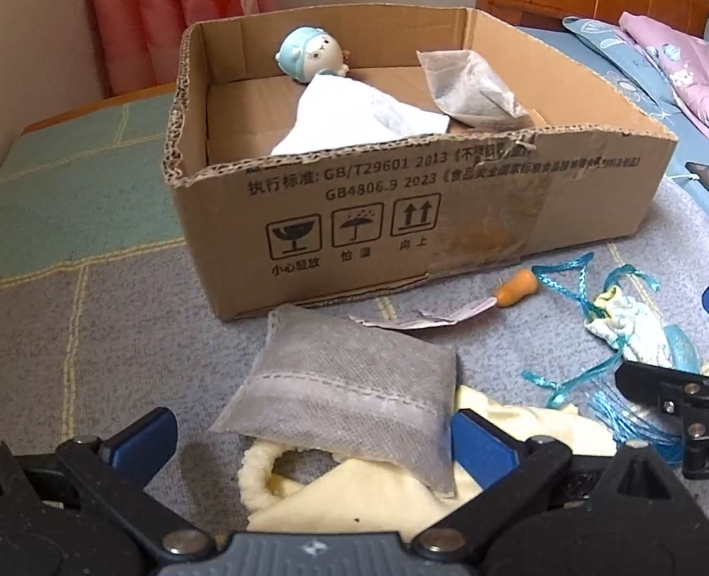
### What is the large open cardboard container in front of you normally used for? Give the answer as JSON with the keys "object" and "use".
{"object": "cardboard box", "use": "packing, storing and shipping goods"}

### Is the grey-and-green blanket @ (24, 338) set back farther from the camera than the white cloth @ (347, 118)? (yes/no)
No

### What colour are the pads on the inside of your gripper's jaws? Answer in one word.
Blue

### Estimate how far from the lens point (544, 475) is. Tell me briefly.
Close to 76mm.

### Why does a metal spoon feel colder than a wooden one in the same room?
Metal conducts heat away from the skin faster than wood does.

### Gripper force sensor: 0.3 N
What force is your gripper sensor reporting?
My gripper force sensor is reporting 0.3 N.

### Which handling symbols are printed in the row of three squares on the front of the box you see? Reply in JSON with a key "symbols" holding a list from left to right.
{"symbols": ["glass", "umbrella", "upward arrows"]}

